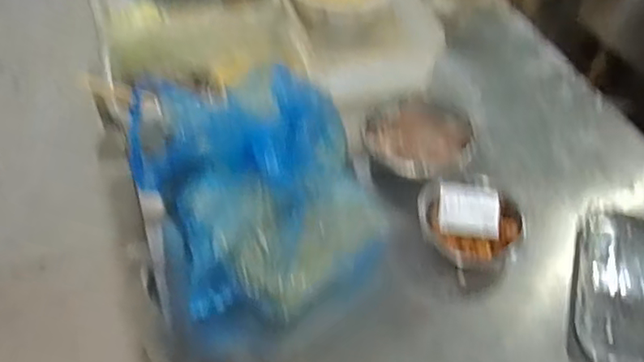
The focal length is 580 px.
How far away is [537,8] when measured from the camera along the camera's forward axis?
2.13 m

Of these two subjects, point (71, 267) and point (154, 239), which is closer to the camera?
point (154, 239)

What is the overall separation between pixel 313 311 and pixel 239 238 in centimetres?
12.3

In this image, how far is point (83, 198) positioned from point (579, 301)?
1.53 metres

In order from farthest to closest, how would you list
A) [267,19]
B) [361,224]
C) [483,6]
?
1. [483,6]
2. [267,19]
3. [361,224]

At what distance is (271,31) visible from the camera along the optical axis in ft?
3.32

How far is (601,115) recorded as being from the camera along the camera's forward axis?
39.94 inches

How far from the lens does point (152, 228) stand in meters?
0.79

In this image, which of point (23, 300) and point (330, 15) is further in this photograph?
point (23, 300)

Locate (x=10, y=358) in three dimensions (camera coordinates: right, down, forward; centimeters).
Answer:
(-85.9, 48.9, 161.5)

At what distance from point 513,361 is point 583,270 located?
6.72 inches

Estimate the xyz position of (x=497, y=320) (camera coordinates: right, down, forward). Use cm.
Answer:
(22.2, 17.6, 73.8)

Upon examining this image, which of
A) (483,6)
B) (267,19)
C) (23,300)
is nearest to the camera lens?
(267,19)

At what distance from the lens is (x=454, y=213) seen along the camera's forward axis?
793mm

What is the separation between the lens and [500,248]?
2.572 ft

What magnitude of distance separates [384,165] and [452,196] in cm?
11.8

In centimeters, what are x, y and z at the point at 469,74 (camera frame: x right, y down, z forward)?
(26.9, -19.5, 106.8)

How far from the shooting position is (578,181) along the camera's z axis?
2.957 feet

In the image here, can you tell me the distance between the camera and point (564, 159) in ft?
3.08

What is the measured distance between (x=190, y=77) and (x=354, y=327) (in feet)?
1.67

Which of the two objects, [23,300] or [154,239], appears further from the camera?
[23,300]

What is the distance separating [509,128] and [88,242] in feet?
4.46

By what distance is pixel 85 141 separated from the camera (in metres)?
1.87
